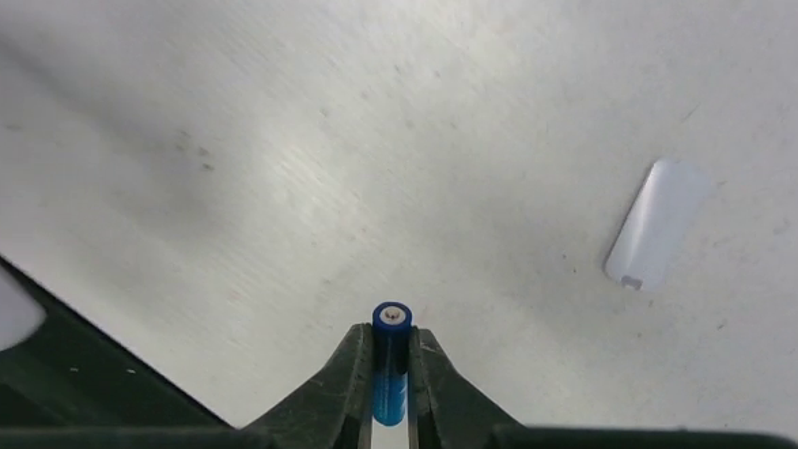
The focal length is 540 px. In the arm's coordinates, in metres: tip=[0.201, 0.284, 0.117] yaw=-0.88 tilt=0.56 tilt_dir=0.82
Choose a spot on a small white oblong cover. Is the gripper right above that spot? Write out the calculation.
Small white oblong cover: pixel (677, 187)
Going straight down, the gripper lands at: (413, 234)
Offset right in the picture ≈ 0.121 m
Offset up in the picture ≈ 0.026 m
Picture right, in the arm's axes = (cos(yaw), sin(yaw)) = (cos(-0.88), sin(-0.88)) = (0.637, -0.771)
Picture up, in the arm's axes = (-sin(yaw), cos(yaw)) = (0.771, 0.637)
Move = offset right · picture right + offset up · picture up = 0.121 · (0.637, -0.771) + 0.026 · (0.771, 0.637) = (0.097, -0.077) m
Target = tip + move = (0.201, 0.284) + (0.097, -0.077) = (0.298, 0.207) m
Distance to move = √(0.097² + (-0.077)²) = 0.124 m
Lined up (within 0.02 m)? 0.124 ≥ 0.02, so no
